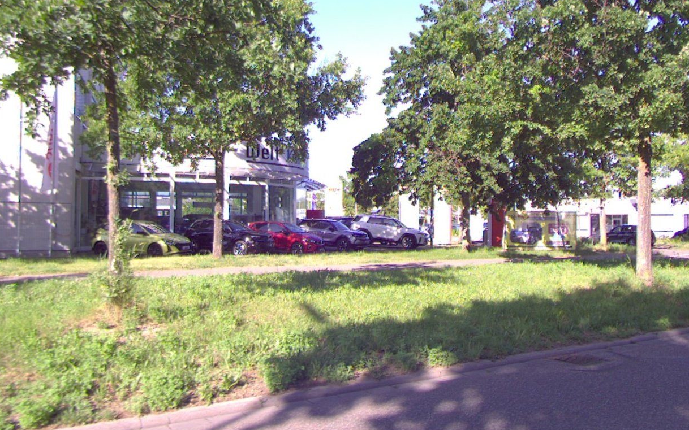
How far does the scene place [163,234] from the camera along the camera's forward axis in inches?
846

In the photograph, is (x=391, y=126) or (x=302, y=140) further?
(x=391, y=126)

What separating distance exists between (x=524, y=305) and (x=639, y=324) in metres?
1.78

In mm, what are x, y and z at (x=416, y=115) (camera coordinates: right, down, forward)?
(2845, -3835, 22277)

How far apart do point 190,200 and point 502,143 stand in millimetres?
39894

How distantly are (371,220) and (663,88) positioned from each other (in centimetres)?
2111

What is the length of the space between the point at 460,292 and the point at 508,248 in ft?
47.5

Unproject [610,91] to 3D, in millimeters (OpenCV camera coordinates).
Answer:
(6497, -2921, 13743)

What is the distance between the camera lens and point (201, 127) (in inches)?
639

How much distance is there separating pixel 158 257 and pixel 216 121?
18.2 ft

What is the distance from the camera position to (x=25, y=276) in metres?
13.2

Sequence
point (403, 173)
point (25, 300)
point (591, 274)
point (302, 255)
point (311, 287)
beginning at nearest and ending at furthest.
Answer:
point (25, 300)
point (311, 287)
point (591, 274)
point (302, 255)
point (403, 173)

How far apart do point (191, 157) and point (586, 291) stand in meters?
15.4

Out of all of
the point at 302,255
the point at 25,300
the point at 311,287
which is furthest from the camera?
the point at 302,255

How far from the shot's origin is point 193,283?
36.9ft

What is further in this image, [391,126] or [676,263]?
[391,126]

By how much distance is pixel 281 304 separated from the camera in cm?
911

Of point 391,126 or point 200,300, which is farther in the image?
point 391,126

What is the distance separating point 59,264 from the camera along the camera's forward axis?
16.1 m

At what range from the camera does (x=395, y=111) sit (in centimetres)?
2123

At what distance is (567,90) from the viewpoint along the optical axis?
542 inches

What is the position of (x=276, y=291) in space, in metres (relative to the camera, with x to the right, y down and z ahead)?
(-1.29, 1.38, 10.48)

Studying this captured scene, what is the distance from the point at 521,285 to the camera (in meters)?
12.5
